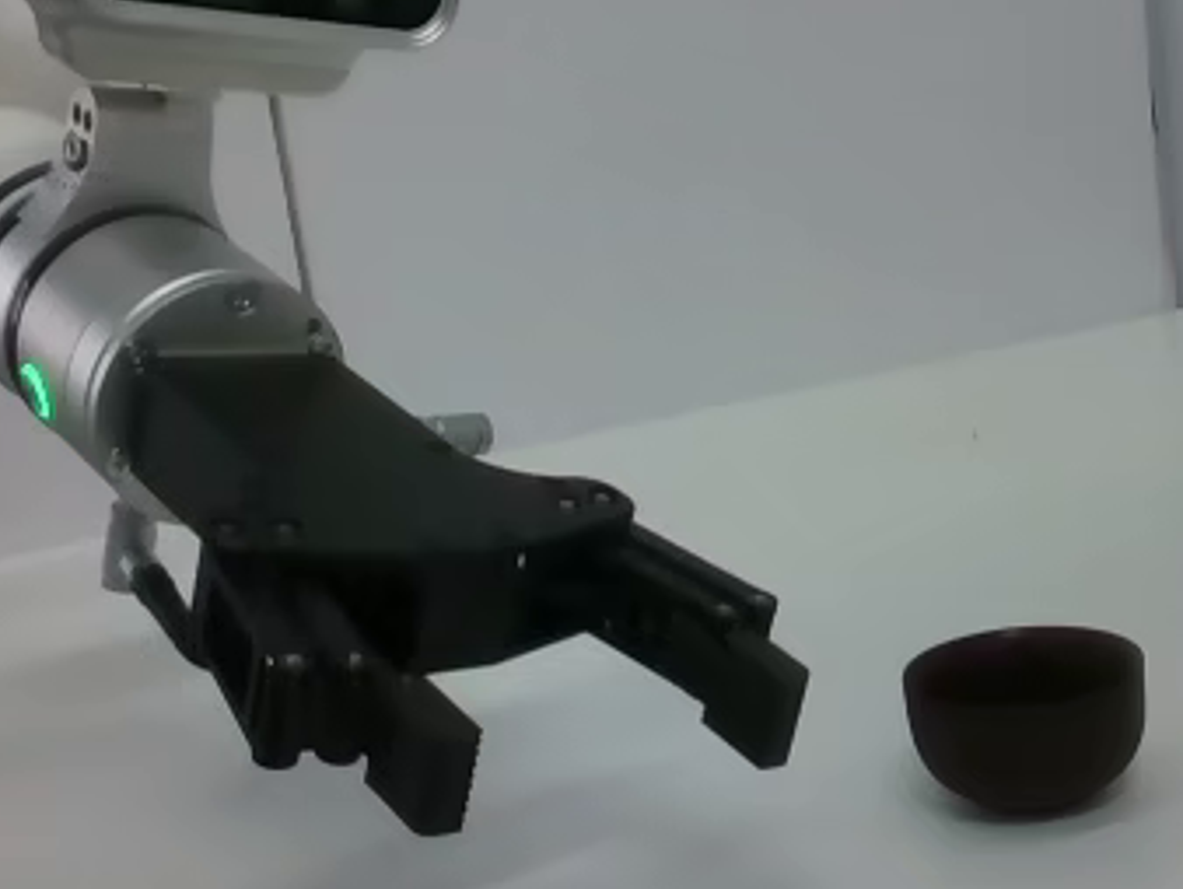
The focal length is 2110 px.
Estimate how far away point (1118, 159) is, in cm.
98.7
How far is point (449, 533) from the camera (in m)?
0.396
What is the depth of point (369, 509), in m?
0.399
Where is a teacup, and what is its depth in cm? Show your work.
Position in the image: (1027, 715)
Endpoints: (908, 724), (1142, 724)
Apparent span = 1142 - 908 = 234 px
True span ~ 4.9 cm
Depth = focal length * true span / apparent span = 2110 * 4.9 / 234 = 44.2 cm
